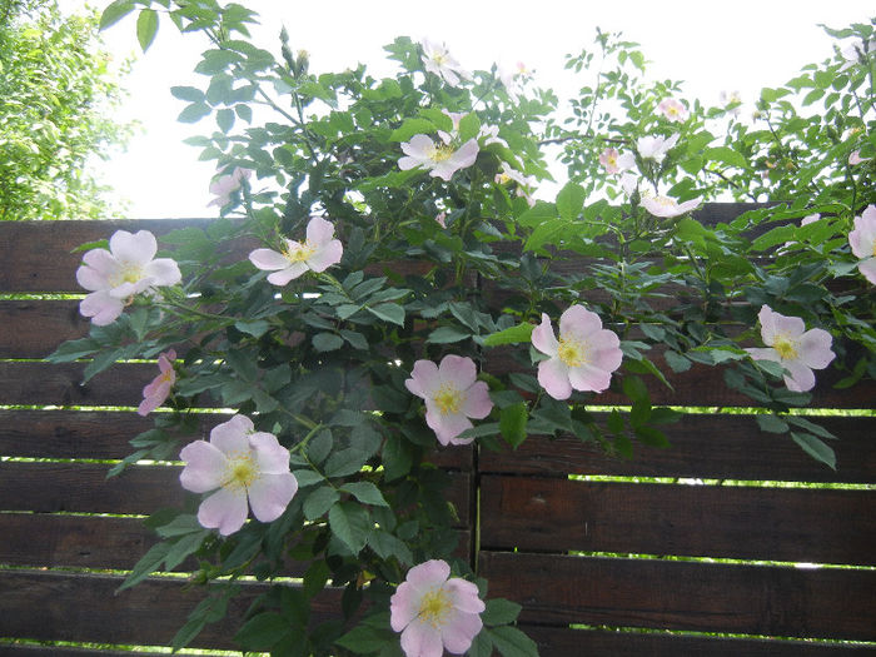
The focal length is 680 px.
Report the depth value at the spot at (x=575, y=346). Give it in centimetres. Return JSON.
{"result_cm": 33.5}
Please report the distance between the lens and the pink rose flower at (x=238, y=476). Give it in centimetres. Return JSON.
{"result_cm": 30.4}
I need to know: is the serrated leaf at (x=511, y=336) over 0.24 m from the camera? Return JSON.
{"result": true}
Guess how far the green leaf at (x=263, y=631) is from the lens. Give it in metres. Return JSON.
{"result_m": 0.348}
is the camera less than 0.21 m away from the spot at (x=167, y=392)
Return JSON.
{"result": false}
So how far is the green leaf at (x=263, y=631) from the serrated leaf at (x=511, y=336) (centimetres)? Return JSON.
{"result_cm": 19.9}
